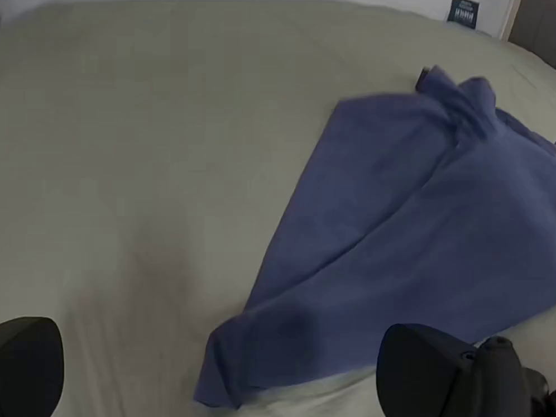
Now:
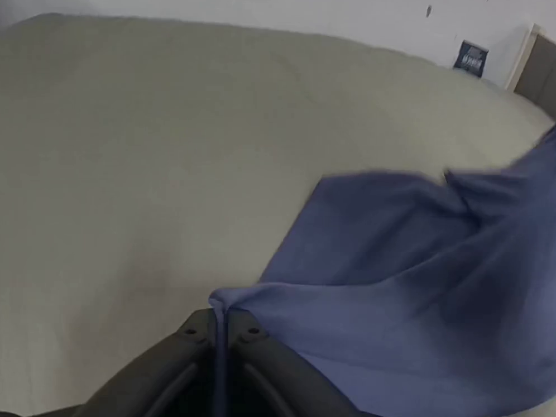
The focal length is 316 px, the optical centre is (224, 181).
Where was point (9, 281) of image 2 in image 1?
[62, 207]
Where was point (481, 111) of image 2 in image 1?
[476, 54]
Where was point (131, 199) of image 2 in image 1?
[170, 128]
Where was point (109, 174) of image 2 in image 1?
[145, 112]
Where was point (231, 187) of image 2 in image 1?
[259, 113]
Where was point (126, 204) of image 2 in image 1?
[167, 133]
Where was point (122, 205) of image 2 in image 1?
[163, 134]
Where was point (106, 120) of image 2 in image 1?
[133, 74]
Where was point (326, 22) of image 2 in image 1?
out of view
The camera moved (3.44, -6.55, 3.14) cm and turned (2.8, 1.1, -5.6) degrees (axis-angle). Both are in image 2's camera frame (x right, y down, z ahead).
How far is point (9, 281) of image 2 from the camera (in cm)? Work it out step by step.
Same point in image 1: (62, 207)
Lens distortion: too large to triangulate
Depth by eye ≈ 22.8 cm
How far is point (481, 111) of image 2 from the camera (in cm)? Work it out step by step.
Same point in image 1: (476, 54)
Lens distortion: too large to triangulate
Depth by eye ≈ 66.8 cm
